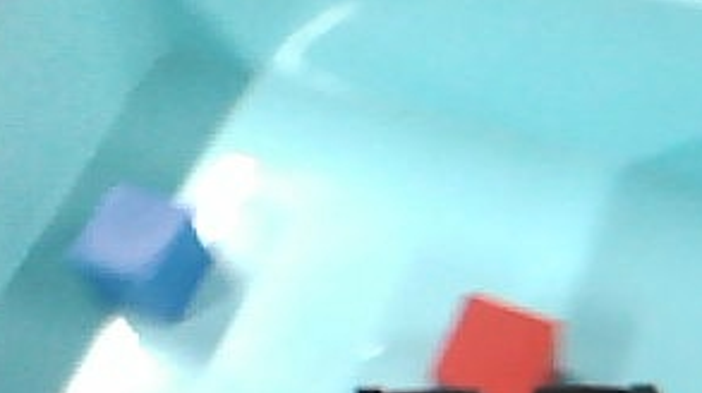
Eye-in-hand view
Operator: Which direction, right or left in the image, do you nudge the red cube at pixel (x=499, y=348) to move it farther from the small blue cube at pixel (x=144, y=257)?
Robot: right
Operator: Which should a helper touch first if told to work through the objects from right to left in this photo, the small blue cube at pixel (x=144, y=257) or the red cube at pixel (x=499, y=348)?
Robot: the red cube
